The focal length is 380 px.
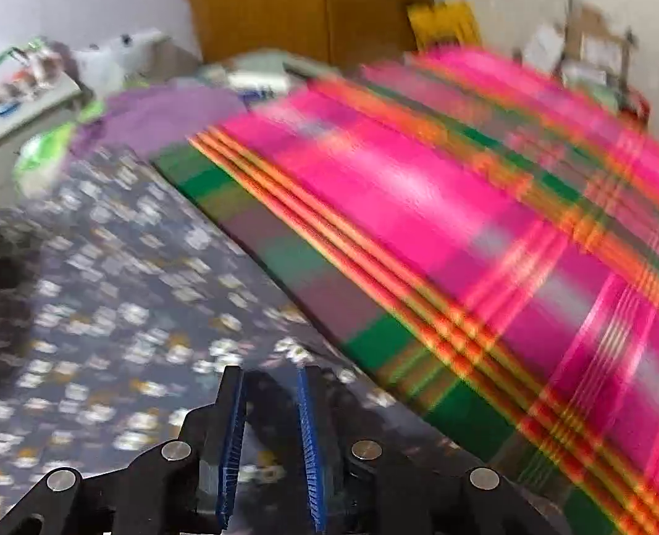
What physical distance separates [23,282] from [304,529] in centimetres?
20.5

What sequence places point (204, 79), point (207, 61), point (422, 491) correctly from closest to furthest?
point (422, 491)
point (204, 79)
point (207, 61)

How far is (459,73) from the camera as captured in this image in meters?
0.377

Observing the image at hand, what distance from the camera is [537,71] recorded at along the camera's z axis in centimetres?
41.0

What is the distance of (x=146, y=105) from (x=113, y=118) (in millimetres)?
54

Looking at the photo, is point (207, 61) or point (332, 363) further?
point (207, 61)

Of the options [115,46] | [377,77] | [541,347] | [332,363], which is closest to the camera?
[332,363]

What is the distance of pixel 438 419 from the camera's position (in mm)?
145

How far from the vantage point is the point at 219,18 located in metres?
1.043

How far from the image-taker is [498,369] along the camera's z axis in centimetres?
15.8

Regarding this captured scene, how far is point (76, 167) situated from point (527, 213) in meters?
0.309

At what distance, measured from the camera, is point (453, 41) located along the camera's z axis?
1.095 metres

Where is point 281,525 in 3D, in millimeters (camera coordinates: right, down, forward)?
(-13, 85, 104)

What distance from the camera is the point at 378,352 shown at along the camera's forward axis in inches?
6.52

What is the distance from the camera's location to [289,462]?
0.368 feet

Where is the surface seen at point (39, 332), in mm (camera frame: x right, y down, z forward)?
(-149, 34, 154)

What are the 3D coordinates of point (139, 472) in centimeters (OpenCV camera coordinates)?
(-3.8, 4.2, 6.3)

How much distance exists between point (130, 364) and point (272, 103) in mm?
261

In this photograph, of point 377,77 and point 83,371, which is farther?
point 377,77

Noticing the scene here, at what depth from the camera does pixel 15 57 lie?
2.722 feet

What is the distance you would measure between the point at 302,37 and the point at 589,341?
3.633 ft

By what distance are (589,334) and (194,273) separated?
0.204m
